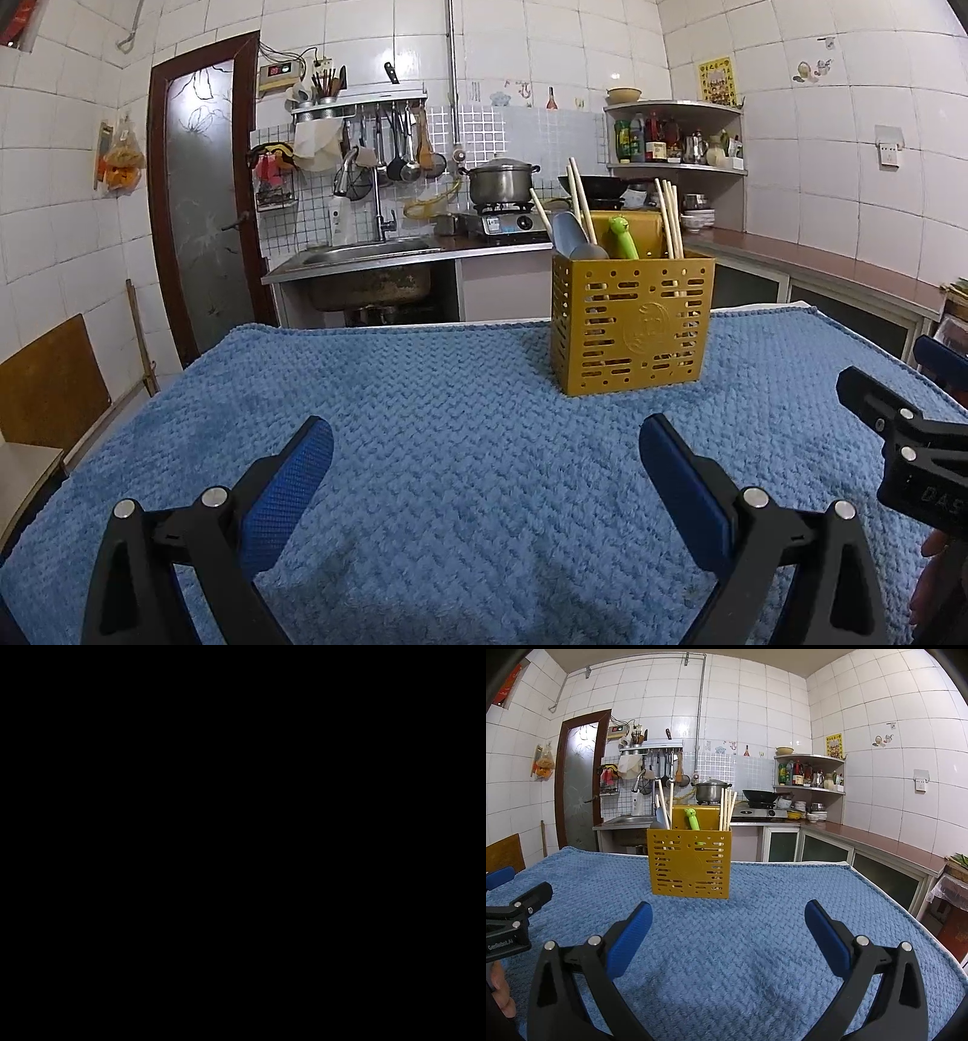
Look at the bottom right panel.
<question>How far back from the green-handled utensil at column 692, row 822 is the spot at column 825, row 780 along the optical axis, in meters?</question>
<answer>1.14 metres</answer>
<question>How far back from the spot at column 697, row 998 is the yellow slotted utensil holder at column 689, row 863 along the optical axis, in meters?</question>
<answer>0.18 metres</answer>
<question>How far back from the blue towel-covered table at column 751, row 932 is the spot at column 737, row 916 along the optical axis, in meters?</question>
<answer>0.04 metres</answer>
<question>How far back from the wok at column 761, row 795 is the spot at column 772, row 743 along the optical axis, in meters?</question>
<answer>0.30 metres</answer>
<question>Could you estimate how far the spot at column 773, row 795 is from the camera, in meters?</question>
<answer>1.42 metres</answer>
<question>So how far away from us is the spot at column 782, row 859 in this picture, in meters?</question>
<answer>1.44 metres</answer>
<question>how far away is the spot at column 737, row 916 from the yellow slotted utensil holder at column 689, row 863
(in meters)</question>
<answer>0.13 metres</answer>
